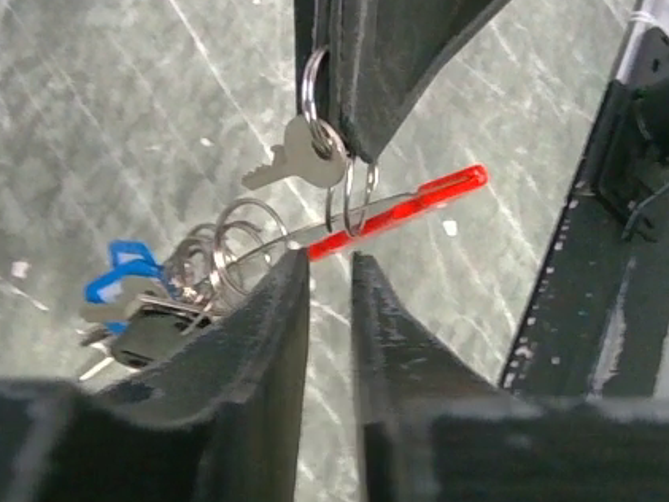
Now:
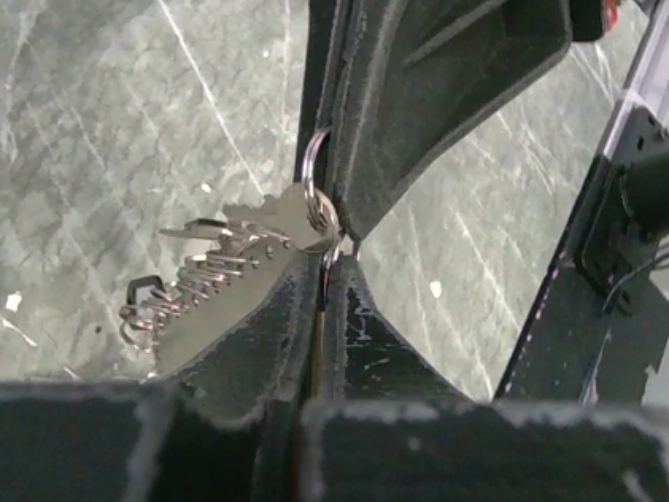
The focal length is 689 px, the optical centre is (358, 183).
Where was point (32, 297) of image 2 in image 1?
[39, 263]
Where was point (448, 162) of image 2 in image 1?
[455, 97]
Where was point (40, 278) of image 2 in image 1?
[45, 244]
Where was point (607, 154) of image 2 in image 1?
[621, 79]
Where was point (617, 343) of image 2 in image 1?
[641, 270]
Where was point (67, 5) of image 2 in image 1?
out of view
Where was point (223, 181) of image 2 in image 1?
[222, 134]
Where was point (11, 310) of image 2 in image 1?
[19, 277]
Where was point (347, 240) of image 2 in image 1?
moved
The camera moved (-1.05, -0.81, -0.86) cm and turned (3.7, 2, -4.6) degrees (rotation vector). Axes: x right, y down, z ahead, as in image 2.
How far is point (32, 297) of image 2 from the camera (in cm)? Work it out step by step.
In image 1: (39, 263)
Lens distortion: small
Corrected for the turn = (39, 263) rotated by (-3.7, -2, 4.6) degrees = (-1, 283)
Shift in x = -1 - 32 = -33 px
Pixels from centre = -1 - 358 = -359 px
Depth = (focal length · move right - pixels from centre · move ahead) / shift = (689 · (-1.05) - (-359) · (-0.86)) / (-33) = (-723.45 - 308.74) / (-33) = -1032.19 / (-33) = 31.3 cm
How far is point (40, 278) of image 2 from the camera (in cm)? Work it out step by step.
In image 1: (45, 244)
Lens distortion: small
Corrected for the turn = (45, 244) rotated by (-3.7, -2, 4.6) degrees = (7, 264)
Shift in x = 7 - 40 = -33 px
Pixels from centre = 7 - 358 = -351 px
Depth = (focal length · move right - pixels from centre · move ahead) / shift = (689 · (-1.05) - (-351) · (-0.86)) / (-33) = (-723.45 - 301.86) / (-33) = -1025.31 / (-33) = 31.1 cm
